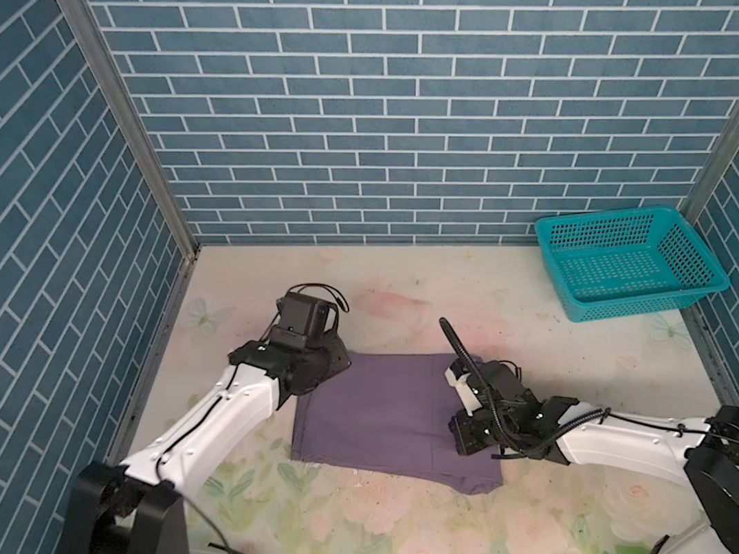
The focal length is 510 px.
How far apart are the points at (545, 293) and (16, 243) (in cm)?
97.4
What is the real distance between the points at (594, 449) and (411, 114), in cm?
70.3
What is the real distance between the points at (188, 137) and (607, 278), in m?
0.971
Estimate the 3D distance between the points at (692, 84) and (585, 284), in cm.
44.9
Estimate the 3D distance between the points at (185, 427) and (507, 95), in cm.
80.7
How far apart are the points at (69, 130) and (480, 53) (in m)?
0.711
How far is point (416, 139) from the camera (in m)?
1.040
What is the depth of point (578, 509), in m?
0.851
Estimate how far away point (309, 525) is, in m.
0.826
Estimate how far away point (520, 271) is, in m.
1.191
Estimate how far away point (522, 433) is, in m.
0.670
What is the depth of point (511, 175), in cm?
111.0
